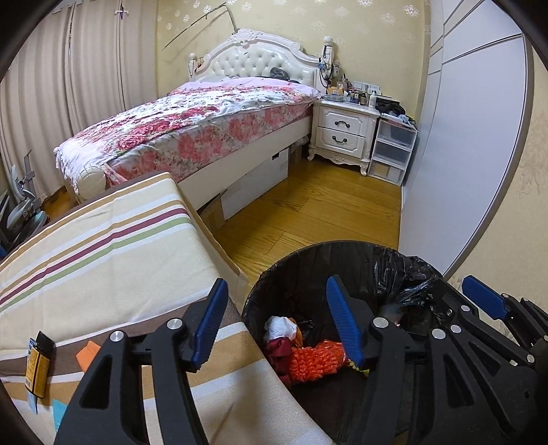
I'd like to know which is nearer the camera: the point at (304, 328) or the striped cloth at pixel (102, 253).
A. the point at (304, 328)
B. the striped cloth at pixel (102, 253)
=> B
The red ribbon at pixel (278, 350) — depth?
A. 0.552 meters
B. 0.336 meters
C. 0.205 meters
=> C
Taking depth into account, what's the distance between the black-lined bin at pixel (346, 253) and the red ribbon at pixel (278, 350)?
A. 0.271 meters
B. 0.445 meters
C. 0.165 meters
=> C
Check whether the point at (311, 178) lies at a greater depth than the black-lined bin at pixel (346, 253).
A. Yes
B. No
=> A
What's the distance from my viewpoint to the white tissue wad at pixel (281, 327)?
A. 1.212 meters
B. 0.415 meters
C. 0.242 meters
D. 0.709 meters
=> C
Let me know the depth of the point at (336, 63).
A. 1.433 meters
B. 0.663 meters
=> A
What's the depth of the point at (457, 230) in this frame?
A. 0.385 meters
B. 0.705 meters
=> A
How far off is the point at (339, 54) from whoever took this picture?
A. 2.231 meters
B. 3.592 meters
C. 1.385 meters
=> C
